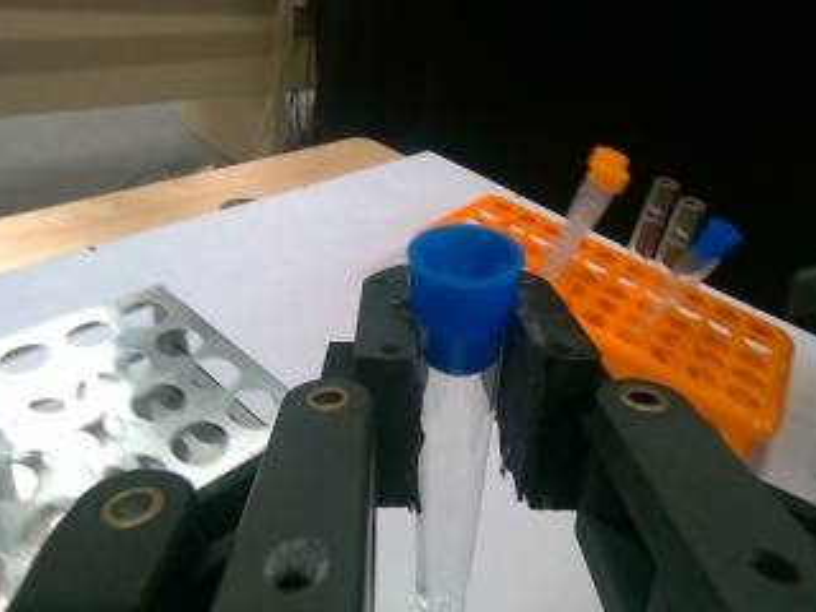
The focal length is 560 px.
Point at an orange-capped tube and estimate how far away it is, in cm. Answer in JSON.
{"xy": [608, 177], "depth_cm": 32.4}
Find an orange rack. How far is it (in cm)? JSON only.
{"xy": [712, 350], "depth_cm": 33.7}
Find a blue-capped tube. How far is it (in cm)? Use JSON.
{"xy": [465, 258], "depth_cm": 9.5}
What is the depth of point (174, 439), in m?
0.187
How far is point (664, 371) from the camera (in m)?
0.312
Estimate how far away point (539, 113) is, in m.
1.202
